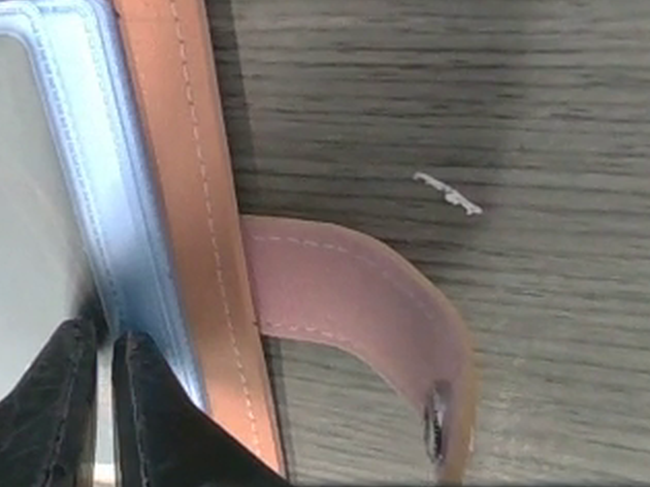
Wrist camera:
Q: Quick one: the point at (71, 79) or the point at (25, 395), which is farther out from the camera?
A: The point at (71, 79)
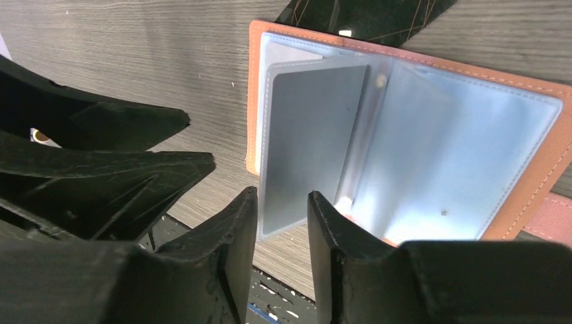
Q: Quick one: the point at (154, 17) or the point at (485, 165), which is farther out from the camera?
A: The point at (154, 17)
